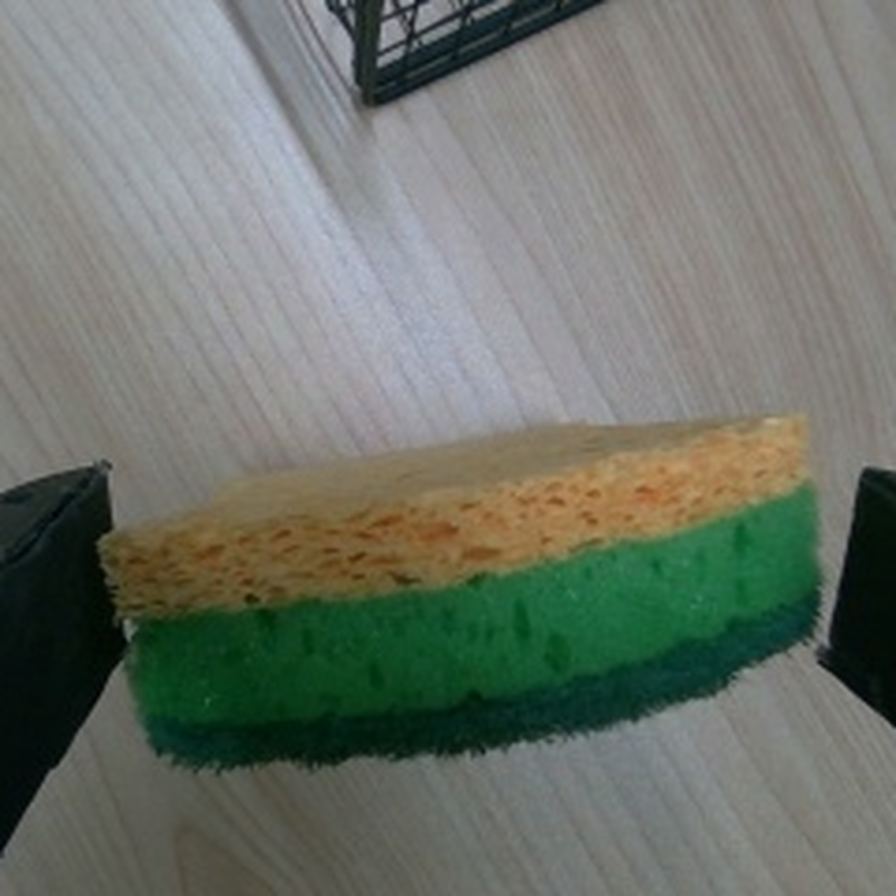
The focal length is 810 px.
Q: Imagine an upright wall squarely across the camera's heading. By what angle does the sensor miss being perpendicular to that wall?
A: 8°
